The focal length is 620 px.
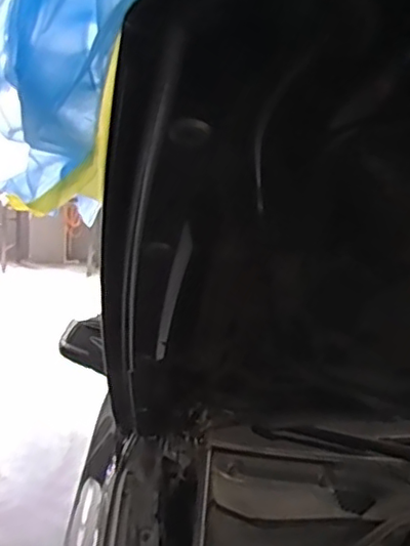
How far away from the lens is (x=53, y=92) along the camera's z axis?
31.9 centimetres

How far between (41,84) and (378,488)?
3.602 feet

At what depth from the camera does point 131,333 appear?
717 millimetres

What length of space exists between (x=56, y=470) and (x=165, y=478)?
1.639m

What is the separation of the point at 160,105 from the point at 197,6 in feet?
0.246

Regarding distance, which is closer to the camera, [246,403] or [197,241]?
[197,241]

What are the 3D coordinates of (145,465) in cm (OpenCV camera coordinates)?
(-11.4, 37.0, 123.7)

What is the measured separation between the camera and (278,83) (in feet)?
1.009

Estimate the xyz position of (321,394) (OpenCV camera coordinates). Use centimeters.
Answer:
(18.8, 19.6, 101.0)

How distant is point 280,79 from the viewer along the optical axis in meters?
0.304

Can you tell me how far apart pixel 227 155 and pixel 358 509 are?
987mm

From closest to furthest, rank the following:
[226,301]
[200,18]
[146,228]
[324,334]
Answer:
[200,18], [146,228], [226,301], [324,334]

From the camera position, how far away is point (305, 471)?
1230 millimetres

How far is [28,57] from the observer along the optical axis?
11.57 inches

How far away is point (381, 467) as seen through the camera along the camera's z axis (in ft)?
3.973

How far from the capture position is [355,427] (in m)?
1.279

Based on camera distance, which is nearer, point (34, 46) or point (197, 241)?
point (34, 46)

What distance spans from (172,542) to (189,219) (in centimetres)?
82.7

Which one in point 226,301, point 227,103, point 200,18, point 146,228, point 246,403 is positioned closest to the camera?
point 200,18

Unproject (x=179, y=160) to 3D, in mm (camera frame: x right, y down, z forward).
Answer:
(-15, -69, 378)

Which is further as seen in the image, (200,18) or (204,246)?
(204,246)

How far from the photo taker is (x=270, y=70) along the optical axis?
298 mm

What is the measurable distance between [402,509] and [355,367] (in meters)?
0.389
